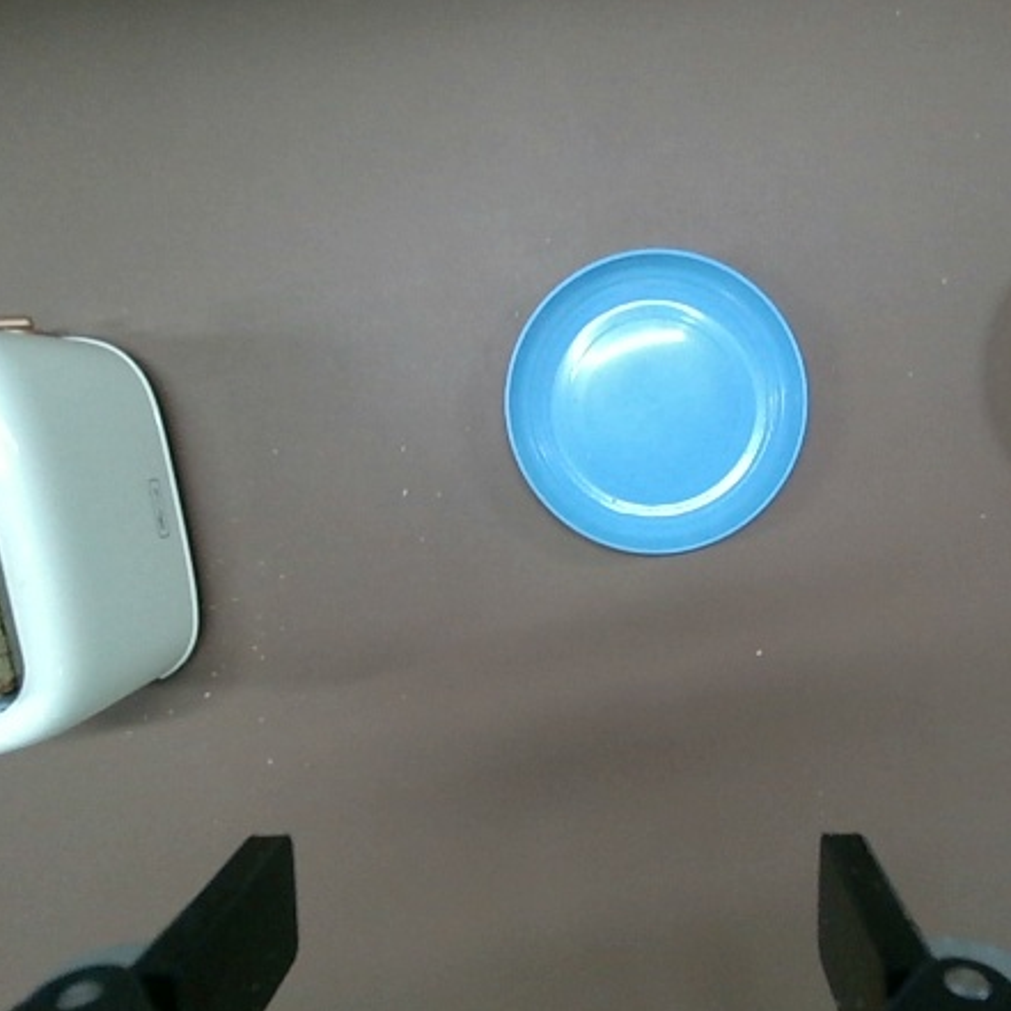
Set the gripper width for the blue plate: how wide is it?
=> 198 millimetres.
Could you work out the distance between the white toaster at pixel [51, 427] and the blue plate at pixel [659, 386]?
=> 355 millimetres.
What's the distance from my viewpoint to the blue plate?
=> 598 millimetres.
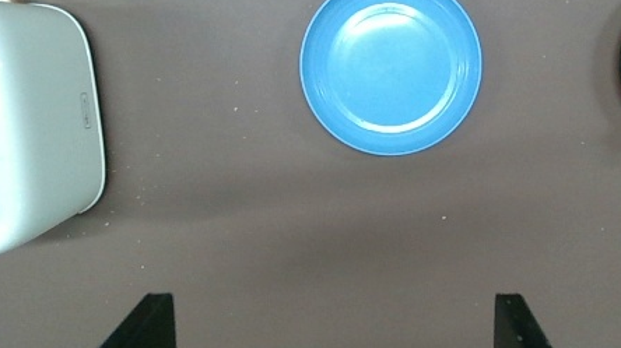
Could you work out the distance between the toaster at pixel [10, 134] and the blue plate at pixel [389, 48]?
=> 367 millimetres.
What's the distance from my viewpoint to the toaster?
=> 446 millimetres.
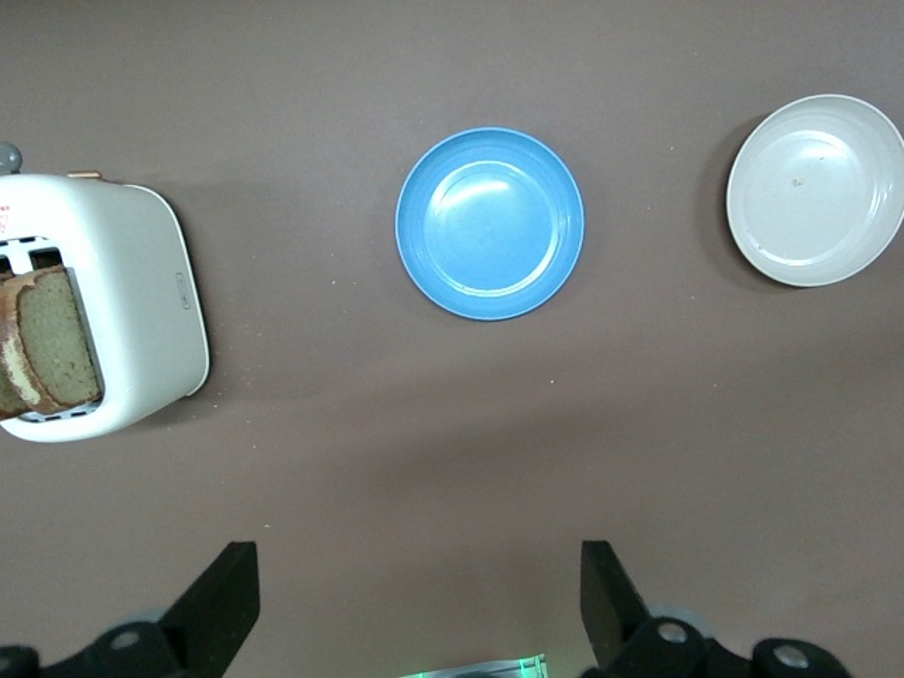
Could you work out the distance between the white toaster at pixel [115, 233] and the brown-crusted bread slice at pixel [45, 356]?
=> 121 millimetres.
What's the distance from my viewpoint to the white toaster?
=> 464 millimetres.
